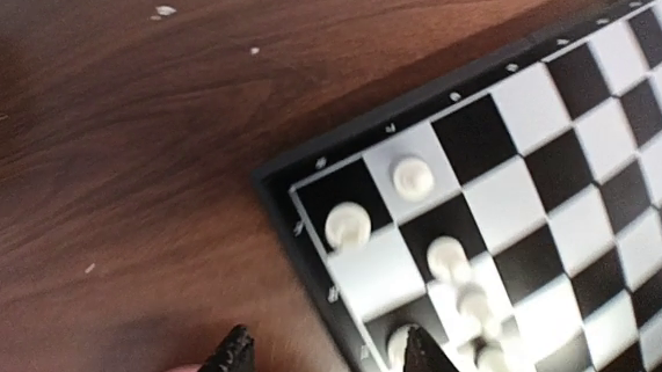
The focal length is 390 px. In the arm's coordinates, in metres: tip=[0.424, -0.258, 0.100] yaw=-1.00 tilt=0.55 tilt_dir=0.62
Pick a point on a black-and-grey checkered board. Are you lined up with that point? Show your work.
Black-and-grey checkered board: at (555, 161)
Where the gripper would land: (334, 287)
Offset right in the picture ~ 0.101 m
Offset up in the picture ~ 0.053 m
Picture right, in the arm's axes = (cos(yaw), sin(yaw)) = (cos(-1.00), sin(-1.00)) = (0.540, -0.841)
Picture up, in the arm's axes = (-sin(yaw), cos(yaw)) = (0.841, 0.540)
Move = offset right * picture right + offset up * picture up = 0.101 * (0.540, -0.841) + 0.053 * (0.841, 0.540) = (0.099, -0.056) m
Goal = tip + move = (0.424, -0.258) + (0.099, -0.056) = (0.523, -0.314) m
Distance to move = sqrt(0.099**2 + (-0.056)**2) = 0.114 m
Lined up (within 0.02 m)? 0.114 >= 0.02, so no
